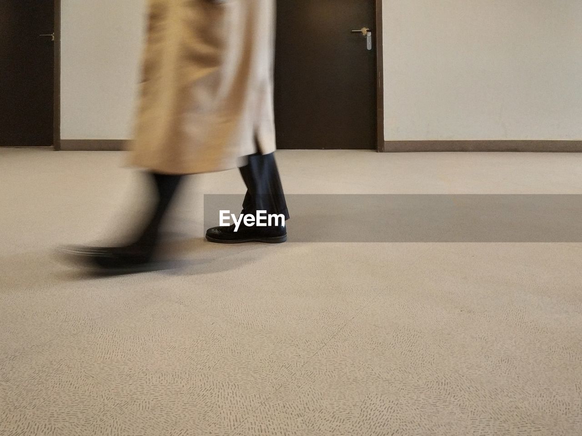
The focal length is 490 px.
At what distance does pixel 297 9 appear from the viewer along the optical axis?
164 inches

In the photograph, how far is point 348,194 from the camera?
2.00 metres

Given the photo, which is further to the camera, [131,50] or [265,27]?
[131,50]

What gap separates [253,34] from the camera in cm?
95

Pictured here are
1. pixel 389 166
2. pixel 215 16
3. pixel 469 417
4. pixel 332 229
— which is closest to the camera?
pixel 469 417

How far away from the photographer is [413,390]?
537mm

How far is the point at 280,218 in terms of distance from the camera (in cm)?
125

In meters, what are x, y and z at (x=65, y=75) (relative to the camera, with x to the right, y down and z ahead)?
(-1.96, -1.24, 4.23)

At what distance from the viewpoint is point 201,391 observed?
1.75 feet

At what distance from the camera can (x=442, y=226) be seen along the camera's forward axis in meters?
1.43

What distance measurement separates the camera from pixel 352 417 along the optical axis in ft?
1.60

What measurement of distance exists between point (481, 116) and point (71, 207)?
3.44 metres

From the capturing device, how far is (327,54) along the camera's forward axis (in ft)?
13.8

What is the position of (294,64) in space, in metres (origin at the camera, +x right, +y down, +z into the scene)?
(0.03, -1.34, 4.24)

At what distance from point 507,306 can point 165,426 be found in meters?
0.58

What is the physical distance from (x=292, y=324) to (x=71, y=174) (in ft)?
7.48

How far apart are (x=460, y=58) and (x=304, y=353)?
396cm

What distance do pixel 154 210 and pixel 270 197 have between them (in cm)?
35

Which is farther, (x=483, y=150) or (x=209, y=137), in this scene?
(x=483, y=150)

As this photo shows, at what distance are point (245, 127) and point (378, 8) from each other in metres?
3.50

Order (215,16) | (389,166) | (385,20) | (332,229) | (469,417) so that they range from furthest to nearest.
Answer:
(385,20) → (389,166) → (332,229) → (215,16) → (469,417)

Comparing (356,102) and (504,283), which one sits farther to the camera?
(356,102)

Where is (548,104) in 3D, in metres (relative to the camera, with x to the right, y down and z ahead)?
(2.13, -0.94, 4.02)
